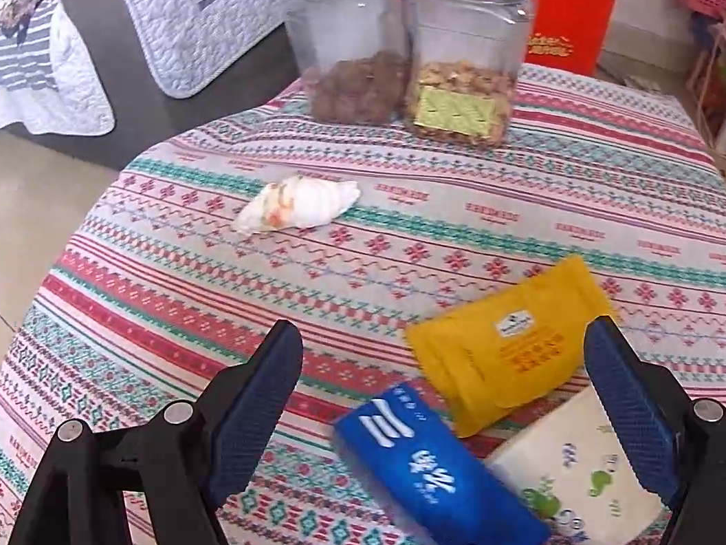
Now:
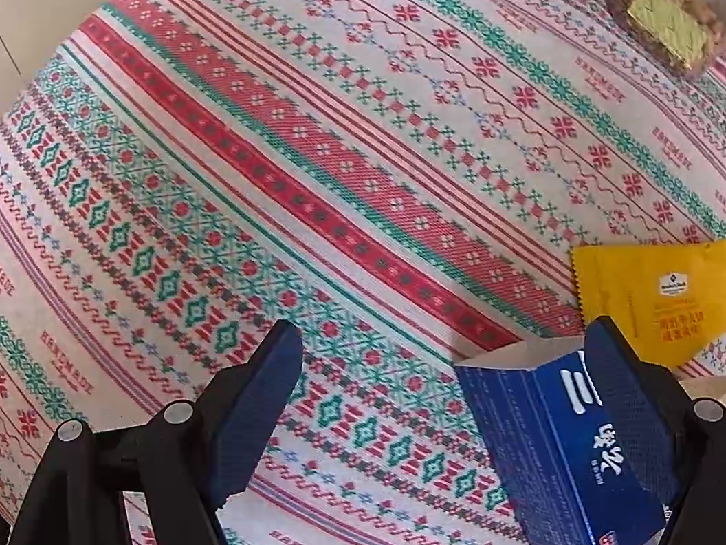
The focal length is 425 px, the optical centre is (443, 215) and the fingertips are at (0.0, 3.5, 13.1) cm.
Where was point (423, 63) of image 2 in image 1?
[258, 244]
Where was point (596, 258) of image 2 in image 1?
[426, 332]
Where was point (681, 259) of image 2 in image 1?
[516, 299]
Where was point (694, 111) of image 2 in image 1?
[505, 170]
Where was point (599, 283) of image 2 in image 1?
[432, 351]
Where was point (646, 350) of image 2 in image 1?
[501, 388]
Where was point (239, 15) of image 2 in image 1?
[137, 252]
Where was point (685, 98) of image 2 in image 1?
[494, 164]
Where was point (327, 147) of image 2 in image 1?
[207, 324]
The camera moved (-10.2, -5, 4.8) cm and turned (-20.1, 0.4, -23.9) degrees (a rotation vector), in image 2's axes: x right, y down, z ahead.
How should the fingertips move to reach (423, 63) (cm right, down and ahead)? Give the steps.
In image 1: (258, 244)
Lens distortion: too large to triangulate
Depth by eye ≈ 22.1 cm
Right of the camera ≈ -1.1 cm
Down from the camera ≈ -8.3 cm
From the fingertips = (right, down, depth) − fingertips = (-1.1, -8.3, 22.1) − (0.0, 3.5, 13.1) = (-1.1, -11.8, 9.0) cm
Between the fingers? no
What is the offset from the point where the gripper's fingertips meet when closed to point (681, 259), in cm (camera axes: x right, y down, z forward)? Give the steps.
In image 1: (516, 299)
Lens distortion: too large to triangulate
Depth by eye ≈ 22.1 cm
Right of the camera ≈ 14.0 cm
Down from the camera ≈ 2.6 cm
From the fingertips = (right, down, depth) − fingertips = (14.0, 2.6, 22.1) − (0.0, 3.5, 13.1) = (14.0, -0.9, 9.0) cm
Between the fingers? no
